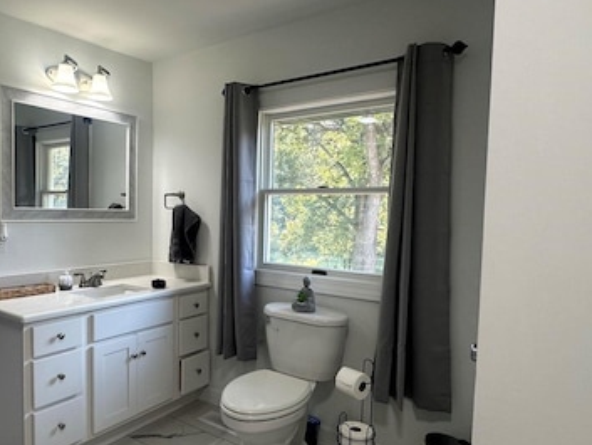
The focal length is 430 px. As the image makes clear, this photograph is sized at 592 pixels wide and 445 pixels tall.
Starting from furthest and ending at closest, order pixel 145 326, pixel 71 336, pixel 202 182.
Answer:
pixel 202 182, pixel 145 326, pixel 71 336

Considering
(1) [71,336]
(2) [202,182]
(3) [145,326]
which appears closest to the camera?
(1) [71,336]

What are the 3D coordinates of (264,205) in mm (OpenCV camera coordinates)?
(-231, -101, 2729)

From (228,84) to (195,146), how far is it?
491 millimetres

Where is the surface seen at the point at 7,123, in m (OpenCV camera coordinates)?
(-1.59, -0.54, 2.15)

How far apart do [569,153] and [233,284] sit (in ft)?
6.43

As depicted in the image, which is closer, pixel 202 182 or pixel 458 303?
pixel 458 303

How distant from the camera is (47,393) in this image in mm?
1855

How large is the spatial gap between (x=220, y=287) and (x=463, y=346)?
1.33m

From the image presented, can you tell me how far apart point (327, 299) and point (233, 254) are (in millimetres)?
608

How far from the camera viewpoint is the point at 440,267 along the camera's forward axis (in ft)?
7.05

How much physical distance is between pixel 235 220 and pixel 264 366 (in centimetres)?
92

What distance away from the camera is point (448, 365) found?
2154 millimetres

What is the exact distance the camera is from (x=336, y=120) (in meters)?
2.56

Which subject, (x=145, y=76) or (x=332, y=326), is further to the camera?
(x=145, y=76)

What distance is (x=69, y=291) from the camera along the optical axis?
2.35 metres

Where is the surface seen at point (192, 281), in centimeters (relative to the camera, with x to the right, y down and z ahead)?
(-74, 41, 287)

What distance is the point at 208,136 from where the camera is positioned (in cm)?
280

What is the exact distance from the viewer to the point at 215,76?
278cm

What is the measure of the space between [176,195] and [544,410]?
2.48 m

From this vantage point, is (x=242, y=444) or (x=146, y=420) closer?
(x=242, y=444)

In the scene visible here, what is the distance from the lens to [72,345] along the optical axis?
1966 mm

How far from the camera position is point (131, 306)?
7.46 feet
